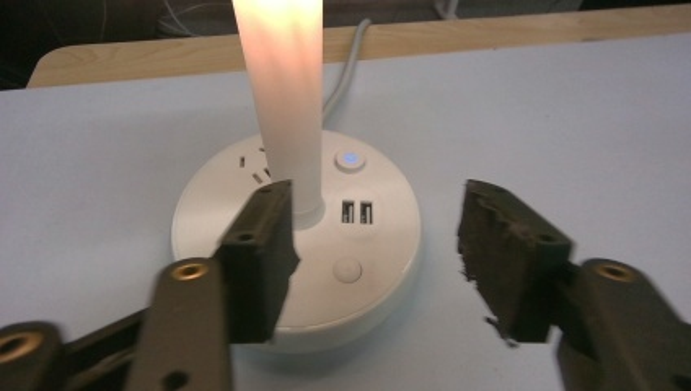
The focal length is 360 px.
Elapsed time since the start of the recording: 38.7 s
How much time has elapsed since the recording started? 38.7 seconds have elapsed since the recording started.
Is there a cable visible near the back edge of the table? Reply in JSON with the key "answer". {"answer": "yes"}
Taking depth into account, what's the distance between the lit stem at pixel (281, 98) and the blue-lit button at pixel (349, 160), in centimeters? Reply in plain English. The distance from the lit stem at pixel (281, 98) to the blue-lit button at pixel (349, 160) is 8.1 cm.
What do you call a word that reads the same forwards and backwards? A word that reads the same in both directions is called a palindrome.
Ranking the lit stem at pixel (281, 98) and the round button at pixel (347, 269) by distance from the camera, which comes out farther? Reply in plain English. Ranking the lit stem at pixel (281, 98) and the round button at pixel (347, 269) by depth, the farther comes out as the round button.
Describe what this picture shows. A dark two-fingered gripper reaches toward a white lamp with a round base, sockets and buttons, standing on a pale tabletop.
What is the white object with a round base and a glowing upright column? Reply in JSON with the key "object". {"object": "lamp"}
